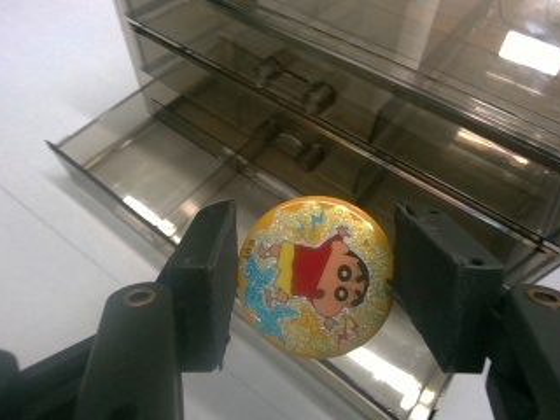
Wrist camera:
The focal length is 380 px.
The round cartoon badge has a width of 3.6 cm.
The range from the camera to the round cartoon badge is 8.7 cm.
